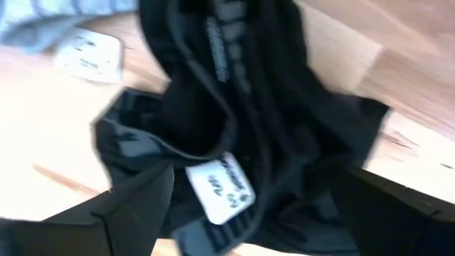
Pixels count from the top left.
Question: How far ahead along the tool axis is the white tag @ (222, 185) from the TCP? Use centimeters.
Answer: 3.7

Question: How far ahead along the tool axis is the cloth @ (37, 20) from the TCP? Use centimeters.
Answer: 6.7

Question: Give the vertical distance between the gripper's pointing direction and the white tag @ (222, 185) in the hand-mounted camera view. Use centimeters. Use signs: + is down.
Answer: 3.6

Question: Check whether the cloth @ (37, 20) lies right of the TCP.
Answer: no

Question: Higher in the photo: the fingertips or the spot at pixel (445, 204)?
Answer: the fingertips

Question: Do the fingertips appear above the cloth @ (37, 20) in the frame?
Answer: no

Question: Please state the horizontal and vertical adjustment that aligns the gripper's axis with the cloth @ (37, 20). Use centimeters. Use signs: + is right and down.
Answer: -13.7, -6.8

